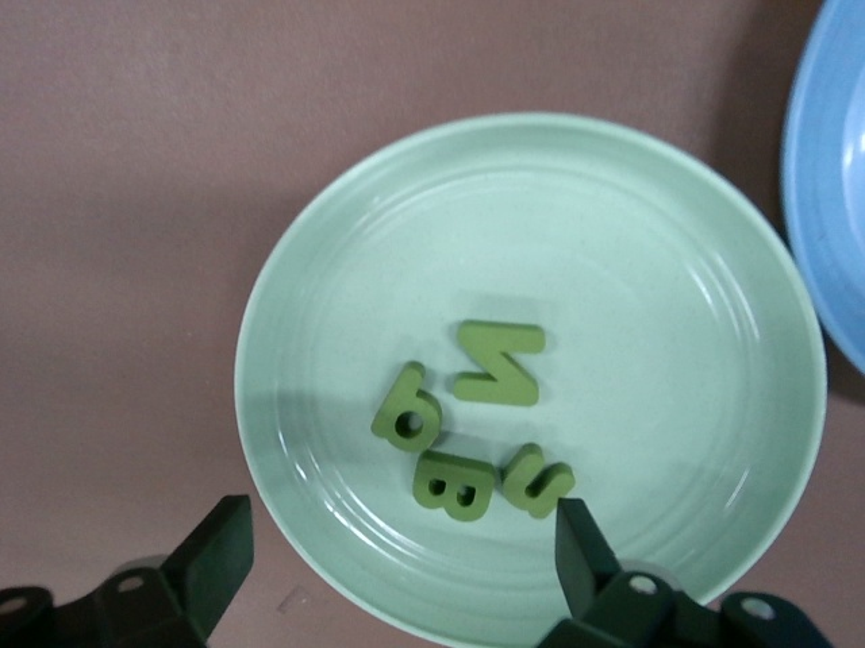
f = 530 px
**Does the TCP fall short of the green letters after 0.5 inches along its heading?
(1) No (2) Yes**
2

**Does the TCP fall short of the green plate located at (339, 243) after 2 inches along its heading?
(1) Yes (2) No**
2

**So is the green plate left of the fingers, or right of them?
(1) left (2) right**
1

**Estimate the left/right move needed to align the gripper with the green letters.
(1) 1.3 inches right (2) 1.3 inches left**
1

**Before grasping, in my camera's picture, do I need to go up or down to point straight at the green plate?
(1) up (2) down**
1

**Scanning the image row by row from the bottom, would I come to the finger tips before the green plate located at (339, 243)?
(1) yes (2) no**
1

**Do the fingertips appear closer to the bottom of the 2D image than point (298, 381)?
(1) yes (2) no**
1

